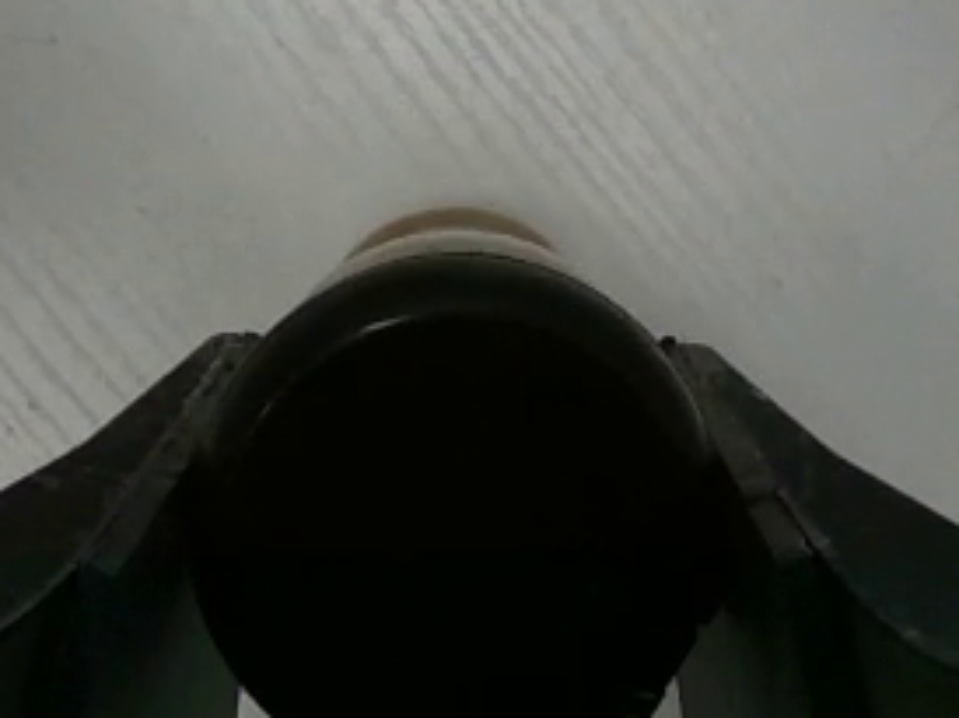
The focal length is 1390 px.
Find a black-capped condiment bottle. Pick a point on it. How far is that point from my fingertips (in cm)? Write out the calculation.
Where the fingertips would meet: at (457, 366), depth ≈ 14.9 cm
Black-capped condiment bottle: at (449, 513), depth ≈ 10.4 cm
Forward = object depth - fingertip depth = 10.4 - 14.9 = -4.5 cm
Right of the fingertips ≈ -0.1 cm
Down from the fingertips ≈ 0.5 cm
Total distance = √(forward² + right² + down²) = √((-4.5)² + (-0.1)² + 0.5²) = 4.5 cm
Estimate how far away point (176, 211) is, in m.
0.207
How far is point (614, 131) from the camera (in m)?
0.207
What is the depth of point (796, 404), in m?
0.207
